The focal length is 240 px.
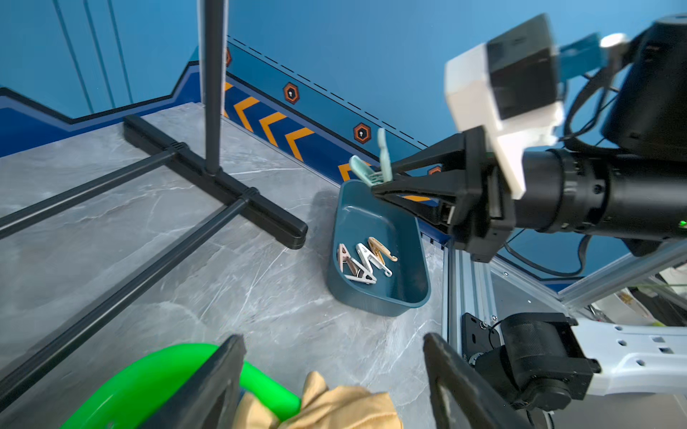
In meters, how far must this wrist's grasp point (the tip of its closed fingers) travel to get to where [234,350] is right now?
0.04

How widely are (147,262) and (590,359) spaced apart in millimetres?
544

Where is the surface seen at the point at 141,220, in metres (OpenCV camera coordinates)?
(-0.290, 0.013, 0.358)

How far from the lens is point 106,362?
246 millimetres

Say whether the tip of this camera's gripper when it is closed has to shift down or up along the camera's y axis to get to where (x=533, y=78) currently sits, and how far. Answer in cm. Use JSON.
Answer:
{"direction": "up", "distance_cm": 10.8}

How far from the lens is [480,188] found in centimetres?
17.3

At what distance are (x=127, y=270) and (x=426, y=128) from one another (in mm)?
558

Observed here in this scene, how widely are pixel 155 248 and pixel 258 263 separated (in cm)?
14.0

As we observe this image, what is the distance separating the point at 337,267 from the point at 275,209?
14.7 centimetres

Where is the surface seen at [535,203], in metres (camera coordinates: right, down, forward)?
(0.143, -0.004, 0.173)

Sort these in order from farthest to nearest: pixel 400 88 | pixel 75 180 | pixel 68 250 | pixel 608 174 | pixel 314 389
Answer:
pixel 400 88, pixel 75 180, pixel 68 250, pixel 314 389, pixel 608 174

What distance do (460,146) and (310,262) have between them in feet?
0.96

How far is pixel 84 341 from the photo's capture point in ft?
0.77

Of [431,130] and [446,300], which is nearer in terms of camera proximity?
[446,300]

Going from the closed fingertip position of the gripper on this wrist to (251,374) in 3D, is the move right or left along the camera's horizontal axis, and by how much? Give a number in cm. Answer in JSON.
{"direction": "left", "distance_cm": 7.1}

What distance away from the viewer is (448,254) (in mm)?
591

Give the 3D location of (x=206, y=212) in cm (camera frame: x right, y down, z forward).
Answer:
(-21.9, 0.3, 40.7)

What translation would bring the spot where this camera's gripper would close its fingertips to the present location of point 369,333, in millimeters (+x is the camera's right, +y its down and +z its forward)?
(49, 124, 269)

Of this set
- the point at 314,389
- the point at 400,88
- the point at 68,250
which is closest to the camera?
the point at 314,389

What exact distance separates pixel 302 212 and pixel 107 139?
0.37 m

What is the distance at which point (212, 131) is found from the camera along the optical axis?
1.214ft

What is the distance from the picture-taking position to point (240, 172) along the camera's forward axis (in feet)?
1.63

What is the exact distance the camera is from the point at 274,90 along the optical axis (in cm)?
60.3

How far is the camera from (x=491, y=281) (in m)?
0.54

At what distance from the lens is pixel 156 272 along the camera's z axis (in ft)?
0.95

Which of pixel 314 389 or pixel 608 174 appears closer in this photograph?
pixel 608 174

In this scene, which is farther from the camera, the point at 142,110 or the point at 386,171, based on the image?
the point at 142,110
